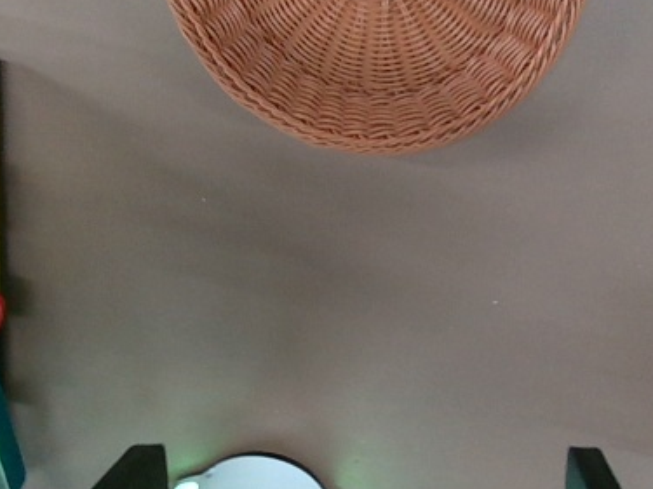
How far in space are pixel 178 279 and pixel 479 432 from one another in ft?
1.10

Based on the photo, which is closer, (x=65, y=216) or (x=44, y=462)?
(x=65, y=216)

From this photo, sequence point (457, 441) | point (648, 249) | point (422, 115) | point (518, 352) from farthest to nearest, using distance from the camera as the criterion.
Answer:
point (457, 441) > point (518, 352) > point (648, 249) > point (422, 115)

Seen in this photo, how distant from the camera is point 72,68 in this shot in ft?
1.89

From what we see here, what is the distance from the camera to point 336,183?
0.58 m

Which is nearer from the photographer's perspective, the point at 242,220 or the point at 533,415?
the point at 242,220

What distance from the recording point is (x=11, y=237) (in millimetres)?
656

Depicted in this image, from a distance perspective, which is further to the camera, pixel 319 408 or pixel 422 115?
pixel 319 408

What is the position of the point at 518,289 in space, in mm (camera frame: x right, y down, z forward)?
(175, 41, 600)

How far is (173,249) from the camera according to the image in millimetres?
637

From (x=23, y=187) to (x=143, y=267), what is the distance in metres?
0.12

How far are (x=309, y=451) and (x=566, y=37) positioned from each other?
19.29 inches

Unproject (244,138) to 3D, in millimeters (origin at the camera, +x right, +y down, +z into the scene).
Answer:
(-66, -89, 578)

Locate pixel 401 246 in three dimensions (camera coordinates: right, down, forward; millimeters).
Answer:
(67, 1, 599)

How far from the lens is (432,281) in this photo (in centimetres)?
60.9

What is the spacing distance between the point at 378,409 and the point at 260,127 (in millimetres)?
307

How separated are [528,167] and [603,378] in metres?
0.23

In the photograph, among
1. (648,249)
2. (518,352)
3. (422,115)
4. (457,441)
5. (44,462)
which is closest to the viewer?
(422,115)

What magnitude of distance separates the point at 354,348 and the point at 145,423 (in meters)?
0.24

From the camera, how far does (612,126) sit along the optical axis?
0.52 metres

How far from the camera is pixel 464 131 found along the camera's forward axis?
0.49 metres

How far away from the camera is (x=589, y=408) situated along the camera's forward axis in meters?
0.65

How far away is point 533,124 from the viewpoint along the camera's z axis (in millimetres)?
531
